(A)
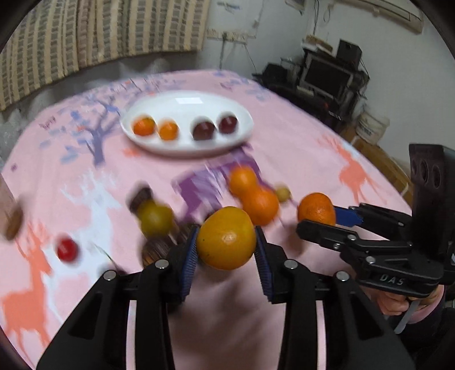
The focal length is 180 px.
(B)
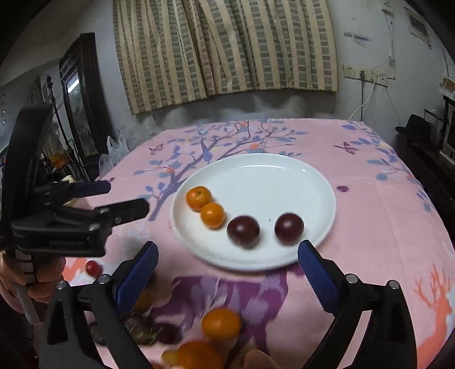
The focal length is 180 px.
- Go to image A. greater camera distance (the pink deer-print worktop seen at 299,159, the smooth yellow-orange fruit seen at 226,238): the pink deer-print worktop
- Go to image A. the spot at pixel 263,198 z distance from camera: 18.2 centimeters
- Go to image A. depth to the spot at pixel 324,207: 13.4 centimeters
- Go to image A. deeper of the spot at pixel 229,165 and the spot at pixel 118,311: the spot at pixel 229,165
